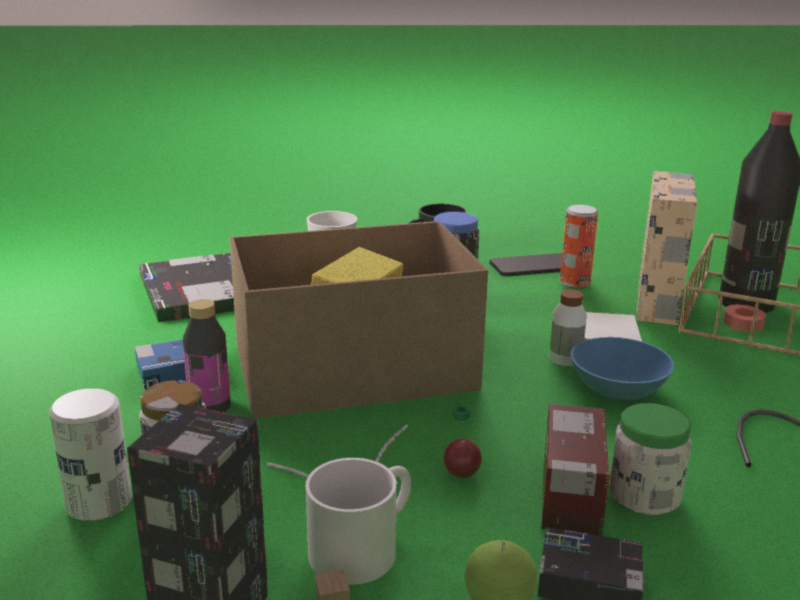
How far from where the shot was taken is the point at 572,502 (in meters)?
0.856

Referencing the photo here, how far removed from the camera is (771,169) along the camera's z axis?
1.288 meters

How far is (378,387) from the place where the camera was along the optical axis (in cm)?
109.4

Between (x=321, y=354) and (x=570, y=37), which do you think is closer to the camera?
(x=321, y=354)

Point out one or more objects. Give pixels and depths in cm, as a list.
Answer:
- cube [332,586]: 75.9 cm

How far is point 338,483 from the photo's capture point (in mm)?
849

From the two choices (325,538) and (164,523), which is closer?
(164,523)

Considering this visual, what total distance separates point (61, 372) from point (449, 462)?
1.861ft

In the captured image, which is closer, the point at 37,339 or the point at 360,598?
the point at 360,598

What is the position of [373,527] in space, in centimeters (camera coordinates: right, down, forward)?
(-2.4, 20.6, 78.1)

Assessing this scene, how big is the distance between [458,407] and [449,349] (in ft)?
0.248

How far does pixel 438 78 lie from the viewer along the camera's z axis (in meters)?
3.475

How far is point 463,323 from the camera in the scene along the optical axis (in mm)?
1091

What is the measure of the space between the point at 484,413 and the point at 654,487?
26.0cm

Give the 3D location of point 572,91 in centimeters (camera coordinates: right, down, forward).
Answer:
(64.8, -78.3, 323.7)

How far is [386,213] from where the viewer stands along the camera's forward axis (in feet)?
6.014

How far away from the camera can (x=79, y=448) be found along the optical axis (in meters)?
0.839

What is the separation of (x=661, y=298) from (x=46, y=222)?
3.963 ft
